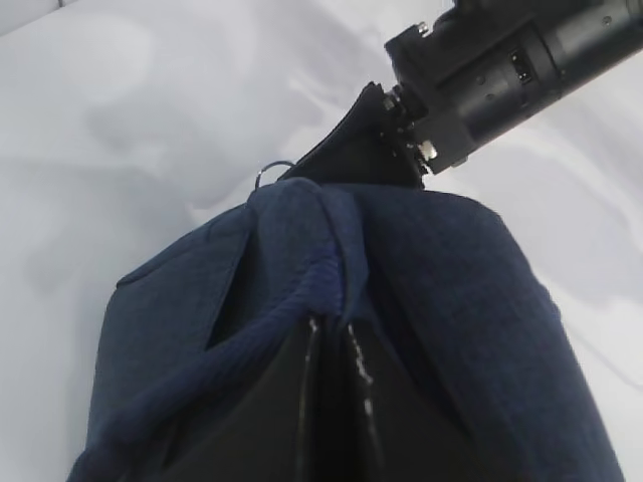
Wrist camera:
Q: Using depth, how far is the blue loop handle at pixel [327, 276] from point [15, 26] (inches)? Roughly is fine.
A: 12
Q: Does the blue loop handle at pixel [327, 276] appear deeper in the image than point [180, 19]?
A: no
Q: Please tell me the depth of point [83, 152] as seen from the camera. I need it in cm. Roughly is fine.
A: 29
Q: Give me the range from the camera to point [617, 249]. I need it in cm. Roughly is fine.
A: 43
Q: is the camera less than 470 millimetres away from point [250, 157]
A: yes
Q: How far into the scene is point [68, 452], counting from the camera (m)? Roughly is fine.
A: 0.22
